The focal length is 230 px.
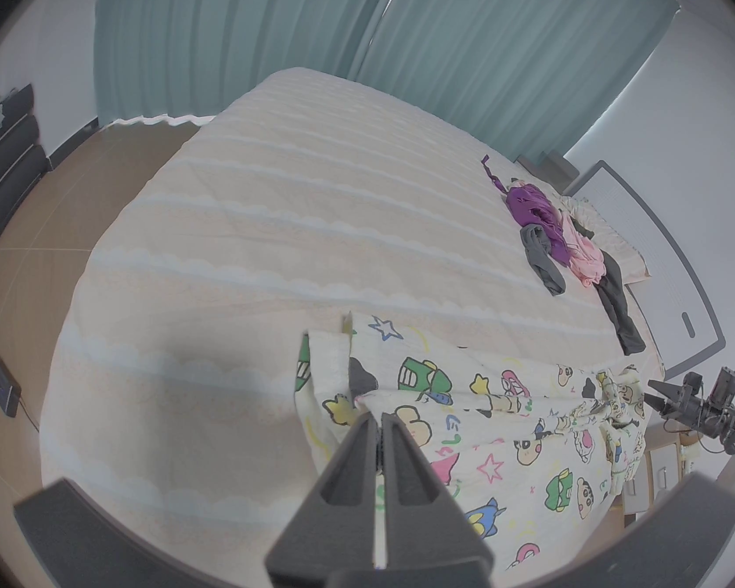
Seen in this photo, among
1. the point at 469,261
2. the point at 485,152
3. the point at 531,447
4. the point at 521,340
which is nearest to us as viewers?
the point at 531,447

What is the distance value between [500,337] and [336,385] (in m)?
0.193

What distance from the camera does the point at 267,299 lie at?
0.532 ft

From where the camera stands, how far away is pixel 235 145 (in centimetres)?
25.3

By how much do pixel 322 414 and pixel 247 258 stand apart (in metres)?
0.132

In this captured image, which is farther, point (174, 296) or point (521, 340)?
point (521, 340)

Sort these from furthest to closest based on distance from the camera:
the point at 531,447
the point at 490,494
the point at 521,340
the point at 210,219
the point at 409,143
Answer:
1. the point at 409,143
2. the point at 521,340
3. the point at 210,219
4. the point at 531,447
5. the point at 490,494

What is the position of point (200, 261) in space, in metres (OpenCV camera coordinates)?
(-0.132, -0.026, 0.157)

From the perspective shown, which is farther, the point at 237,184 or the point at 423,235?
the point at 423,235

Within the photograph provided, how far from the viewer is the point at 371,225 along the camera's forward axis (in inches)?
9.71

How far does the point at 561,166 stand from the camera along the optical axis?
1.329 meters

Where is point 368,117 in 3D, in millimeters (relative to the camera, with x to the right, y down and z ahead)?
(-3, -439, 484)

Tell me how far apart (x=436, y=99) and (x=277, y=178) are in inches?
55.06

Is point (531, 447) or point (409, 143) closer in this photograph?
point (531, 447)

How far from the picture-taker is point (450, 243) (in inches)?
11.32

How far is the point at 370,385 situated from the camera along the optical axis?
0.431ft

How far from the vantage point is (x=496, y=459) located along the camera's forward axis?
0.442ft

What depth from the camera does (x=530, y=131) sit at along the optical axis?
4.009 ft

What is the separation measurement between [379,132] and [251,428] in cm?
55.3

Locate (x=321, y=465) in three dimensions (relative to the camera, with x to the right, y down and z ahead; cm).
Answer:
(-2.8, 9.8, 11.0)

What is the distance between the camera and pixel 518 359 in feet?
0.692

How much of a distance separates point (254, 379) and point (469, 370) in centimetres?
15.3

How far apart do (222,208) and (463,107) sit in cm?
157.7
